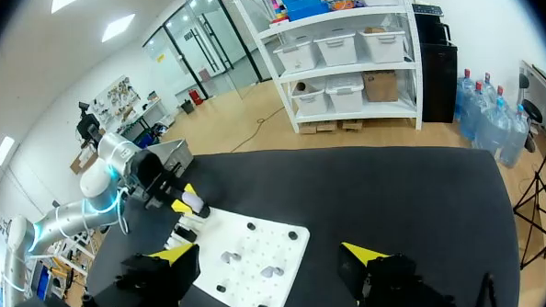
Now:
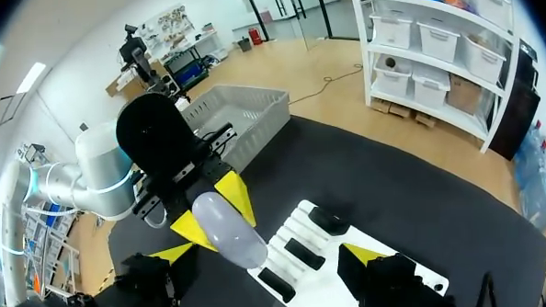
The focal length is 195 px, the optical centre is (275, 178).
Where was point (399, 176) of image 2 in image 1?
[258, 168]
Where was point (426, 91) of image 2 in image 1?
[343, 98]
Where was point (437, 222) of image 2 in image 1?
[290, 187]
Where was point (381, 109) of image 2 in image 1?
[310, 131]
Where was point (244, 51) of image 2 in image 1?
[188, 113]
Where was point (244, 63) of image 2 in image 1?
[189, 124]
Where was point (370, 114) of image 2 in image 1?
[301, 138]
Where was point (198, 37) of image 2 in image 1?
[144, 107]
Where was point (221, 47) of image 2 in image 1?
[167, 113]
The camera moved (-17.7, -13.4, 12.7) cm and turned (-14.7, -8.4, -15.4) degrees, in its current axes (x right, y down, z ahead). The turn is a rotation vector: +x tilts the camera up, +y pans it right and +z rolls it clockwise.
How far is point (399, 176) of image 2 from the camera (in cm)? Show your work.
Match in image 1: (258, 168)
Lens distortion: too large to triangulate
Depth ~ 30.3 cm
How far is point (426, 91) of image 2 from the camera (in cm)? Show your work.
Match in image 1: (343, 98)
Lens distortion: too large to triangulate
Depth ~ 98.6 cm
